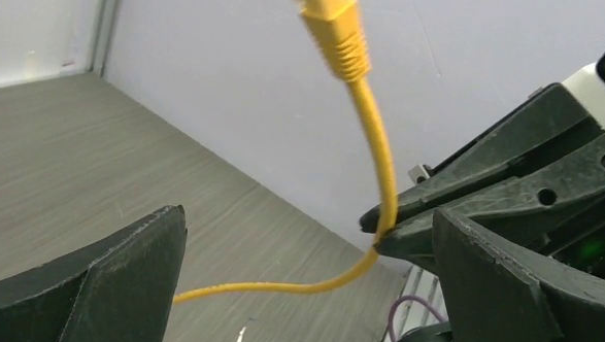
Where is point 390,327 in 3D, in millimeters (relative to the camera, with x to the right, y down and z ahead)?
(123, 219, 620)

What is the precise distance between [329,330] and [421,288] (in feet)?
0.639

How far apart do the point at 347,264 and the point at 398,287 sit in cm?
9.0

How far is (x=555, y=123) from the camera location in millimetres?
201

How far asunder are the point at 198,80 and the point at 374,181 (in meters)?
0.366

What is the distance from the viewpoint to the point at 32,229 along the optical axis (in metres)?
0.526

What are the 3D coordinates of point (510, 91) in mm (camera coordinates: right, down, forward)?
(292, -112, 613)

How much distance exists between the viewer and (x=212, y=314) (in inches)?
20.85

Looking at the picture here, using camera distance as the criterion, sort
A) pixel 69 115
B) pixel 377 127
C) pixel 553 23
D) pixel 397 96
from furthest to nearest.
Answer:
pixel 69 115, pixel 397 96, pixel 553 23, pixel 377 127

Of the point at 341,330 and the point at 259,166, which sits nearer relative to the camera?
the point at 341,330

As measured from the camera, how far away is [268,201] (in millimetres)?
758

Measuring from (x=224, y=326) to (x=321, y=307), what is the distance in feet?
0.474

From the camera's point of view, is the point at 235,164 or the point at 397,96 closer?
the point at 397,96

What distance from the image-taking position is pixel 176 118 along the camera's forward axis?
2.813 ft

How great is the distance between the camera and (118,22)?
2.774 ft

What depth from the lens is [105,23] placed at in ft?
2.762

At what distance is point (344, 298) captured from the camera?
2.105ft
